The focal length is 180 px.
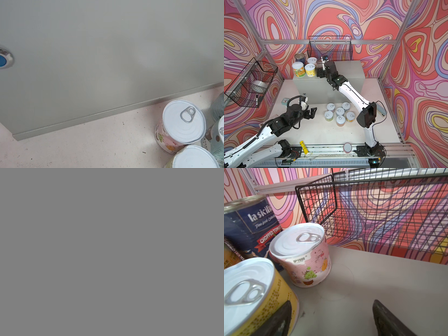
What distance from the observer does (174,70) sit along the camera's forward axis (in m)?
0.29

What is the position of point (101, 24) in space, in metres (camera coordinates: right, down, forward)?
(-0.008, -0.054, 0.191)

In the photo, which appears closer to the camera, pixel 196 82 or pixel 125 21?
pixel 125 21

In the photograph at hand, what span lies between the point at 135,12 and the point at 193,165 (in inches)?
8.23

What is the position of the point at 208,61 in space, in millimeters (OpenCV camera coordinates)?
(171, -37, 303)

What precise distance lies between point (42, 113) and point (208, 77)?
12.16 inches

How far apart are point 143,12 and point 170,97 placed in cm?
21.9

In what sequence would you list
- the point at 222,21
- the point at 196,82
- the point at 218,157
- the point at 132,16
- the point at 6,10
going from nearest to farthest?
the point at 6,10, the point at 132,16, the point at 222,21, the point at 218,157, the point at 196,82

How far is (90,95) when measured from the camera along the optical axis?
28.3 centimetres

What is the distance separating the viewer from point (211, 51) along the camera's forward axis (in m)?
0.28

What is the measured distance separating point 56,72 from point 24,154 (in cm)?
16.3

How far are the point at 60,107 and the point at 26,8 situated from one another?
0.15 m

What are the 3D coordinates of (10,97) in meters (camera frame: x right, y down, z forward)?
(-0.119, 0.017, 0.238)

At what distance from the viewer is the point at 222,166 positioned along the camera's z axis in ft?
0.97

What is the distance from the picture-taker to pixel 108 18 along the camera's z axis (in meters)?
0.19

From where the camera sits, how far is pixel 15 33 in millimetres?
177

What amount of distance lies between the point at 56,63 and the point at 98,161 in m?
0.17

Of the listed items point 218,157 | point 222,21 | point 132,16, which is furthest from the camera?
point 218,157

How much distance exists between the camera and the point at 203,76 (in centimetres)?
34.2

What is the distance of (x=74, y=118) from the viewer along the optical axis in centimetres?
32.2

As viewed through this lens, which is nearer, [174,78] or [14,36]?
[14,36]

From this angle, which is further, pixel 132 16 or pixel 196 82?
pixel 196 82

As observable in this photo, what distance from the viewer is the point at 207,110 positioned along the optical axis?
0.36 meters
